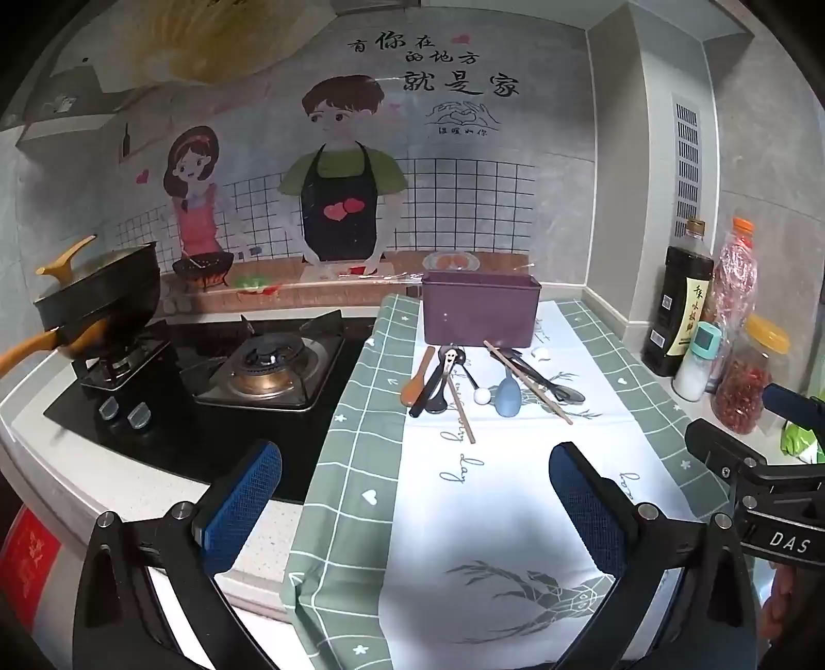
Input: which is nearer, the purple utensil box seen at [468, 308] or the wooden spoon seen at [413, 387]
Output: The wooden spoon.
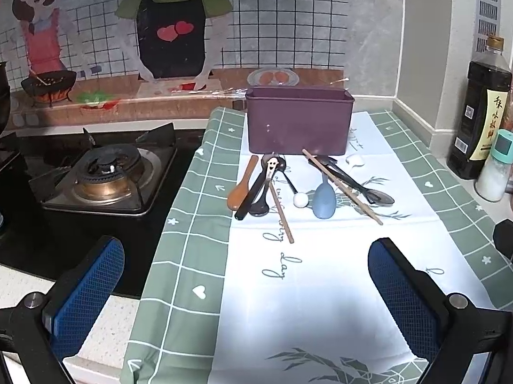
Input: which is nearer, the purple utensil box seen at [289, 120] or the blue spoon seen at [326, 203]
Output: The blue spoon.
